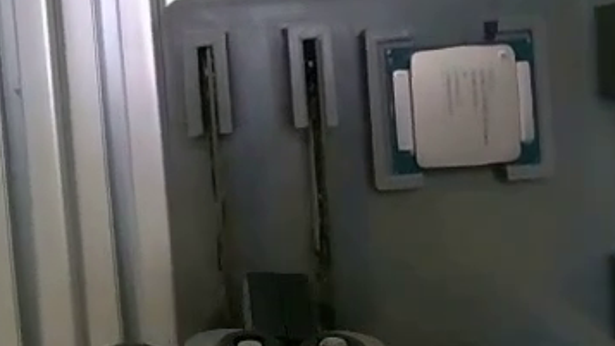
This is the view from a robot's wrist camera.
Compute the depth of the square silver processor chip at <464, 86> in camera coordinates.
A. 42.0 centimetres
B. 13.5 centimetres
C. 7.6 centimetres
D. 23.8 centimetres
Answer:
D
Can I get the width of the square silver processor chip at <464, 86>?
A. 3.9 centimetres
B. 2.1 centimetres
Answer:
A
